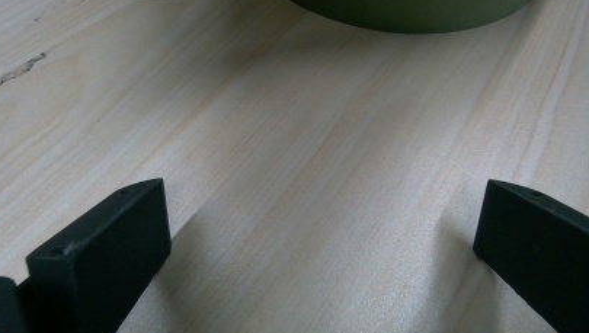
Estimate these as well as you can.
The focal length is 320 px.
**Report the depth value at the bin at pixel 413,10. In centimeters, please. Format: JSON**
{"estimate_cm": 12.9}

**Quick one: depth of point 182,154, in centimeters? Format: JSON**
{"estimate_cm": 11.2}

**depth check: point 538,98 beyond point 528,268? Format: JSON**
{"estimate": true}

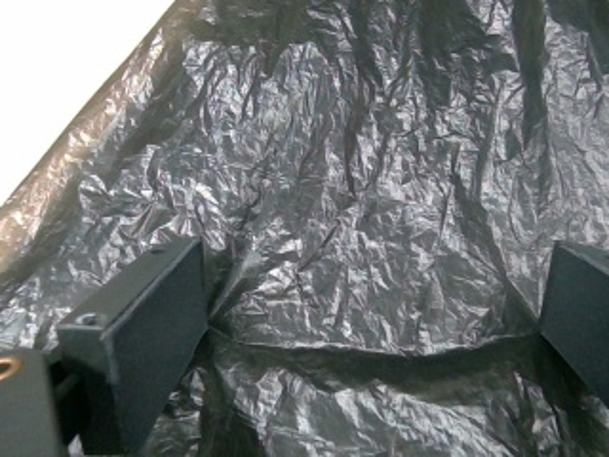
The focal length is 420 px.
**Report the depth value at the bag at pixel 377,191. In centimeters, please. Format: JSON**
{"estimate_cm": 12.1}

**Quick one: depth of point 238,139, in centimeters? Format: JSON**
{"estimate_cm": 13.2}

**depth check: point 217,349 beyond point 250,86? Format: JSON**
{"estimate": false}

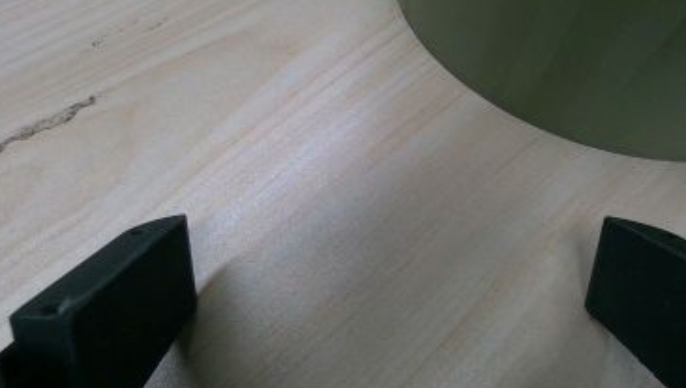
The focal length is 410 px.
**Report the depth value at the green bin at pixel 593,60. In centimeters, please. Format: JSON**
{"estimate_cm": 9.4}

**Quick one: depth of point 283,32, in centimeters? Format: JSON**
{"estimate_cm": 13.9}

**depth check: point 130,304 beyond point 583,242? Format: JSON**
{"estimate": false}

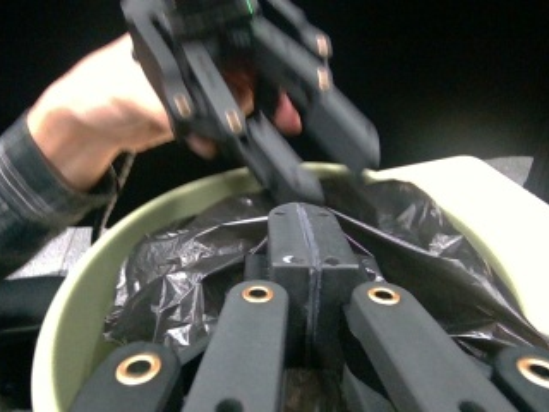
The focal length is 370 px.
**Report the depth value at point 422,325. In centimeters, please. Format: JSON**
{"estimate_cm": 6.4}

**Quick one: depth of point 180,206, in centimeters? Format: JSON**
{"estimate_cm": 25.4}

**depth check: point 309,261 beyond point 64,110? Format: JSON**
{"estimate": false}

